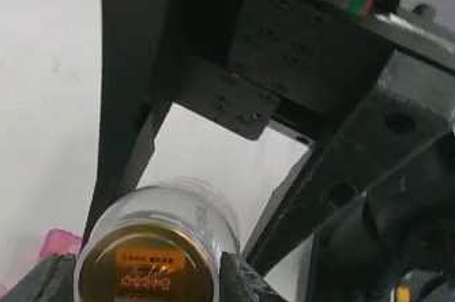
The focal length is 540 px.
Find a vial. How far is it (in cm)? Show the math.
Position in the image: (150, 259)
Endpoints: (87, 242), (218, 286)
Size in pixels = √((218 − 87)² + (286 − 242)²) = 138 px
Physical size ≈ 3.7 cm
Distance = focal length × physical size / size in pixels = 540 × 3.7 / 138 = 14.5 cm
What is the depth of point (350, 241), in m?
0.407
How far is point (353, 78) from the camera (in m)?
0.148
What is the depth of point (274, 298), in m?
0.108
